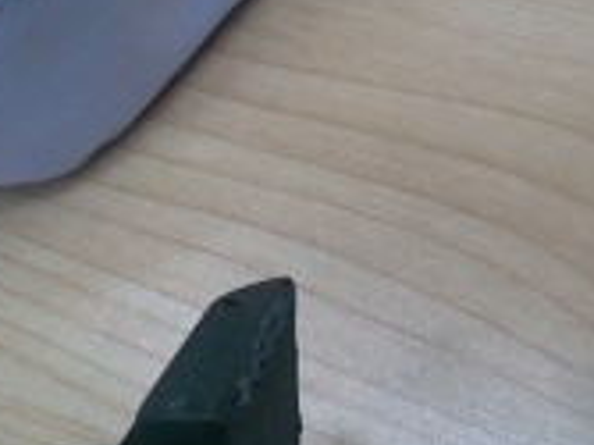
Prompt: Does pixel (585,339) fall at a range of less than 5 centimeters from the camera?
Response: no

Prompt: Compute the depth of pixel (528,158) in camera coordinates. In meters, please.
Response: about 0.139 meters

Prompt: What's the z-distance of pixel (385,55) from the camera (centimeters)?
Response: about 16.4 centimeters

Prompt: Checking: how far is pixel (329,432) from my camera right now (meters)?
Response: about 0.116 meters

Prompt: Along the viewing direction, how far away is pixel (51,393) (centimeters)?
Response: about 13.3 centimeters

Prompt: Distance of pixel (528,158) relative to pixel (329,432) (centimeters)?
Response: about 6.2 centimeters

